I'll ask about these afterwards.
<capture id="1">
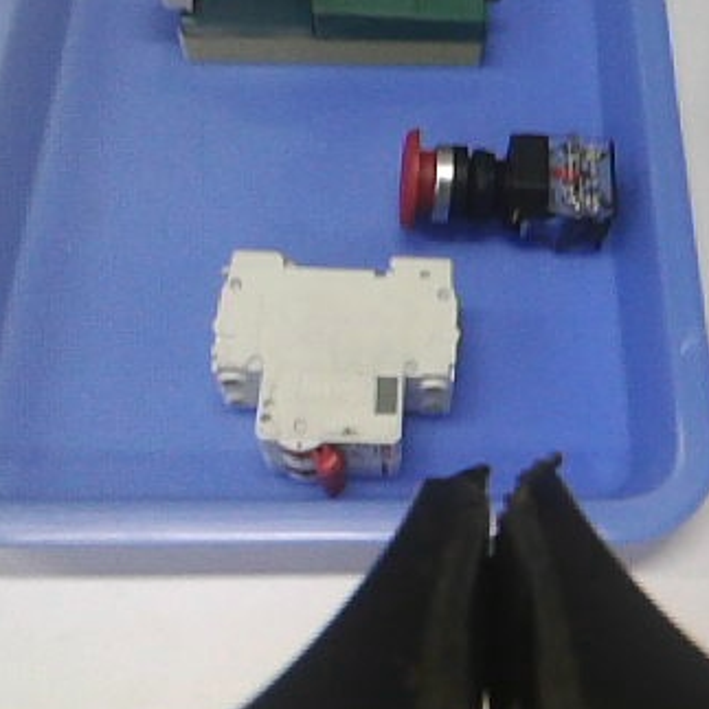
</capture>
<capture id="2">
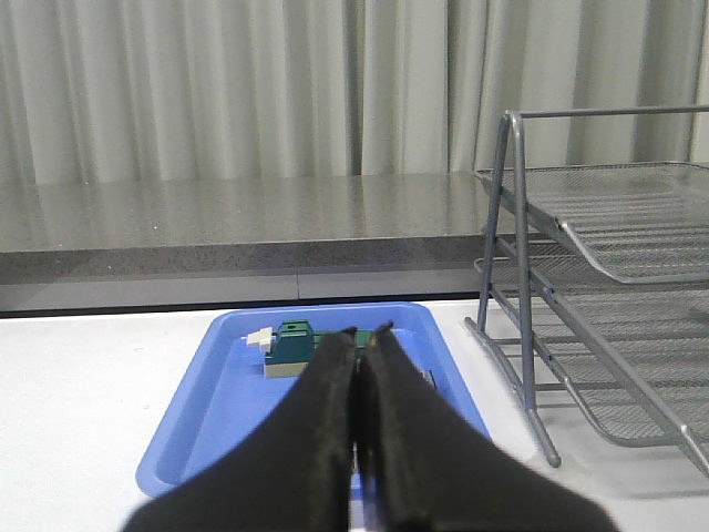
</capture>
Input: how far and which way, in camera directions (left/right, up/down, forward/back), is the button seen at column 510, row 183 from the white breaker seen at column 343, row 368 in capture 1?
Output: 0.053 metres right, 0.062 metres up and 0.046 metres forward.
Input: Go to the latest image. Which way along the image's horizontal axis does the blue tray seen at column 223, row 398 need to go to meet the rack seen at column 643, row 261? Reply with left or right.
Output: Right.
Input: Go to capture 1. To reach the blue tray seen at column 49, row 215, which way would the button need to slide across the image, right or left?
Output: Left.
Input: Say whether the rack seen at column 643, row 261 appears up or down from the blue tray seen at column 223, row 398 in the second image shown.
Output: Up.
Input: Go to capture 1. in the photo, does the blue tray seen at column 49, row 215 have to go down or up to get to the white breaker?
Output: Down.
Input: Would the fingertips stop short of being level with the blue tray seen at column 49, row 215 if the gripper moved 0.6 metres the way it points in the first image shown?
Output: No.
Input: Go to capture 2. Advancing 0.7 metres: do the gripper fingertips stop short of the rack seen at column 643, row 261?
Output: No.
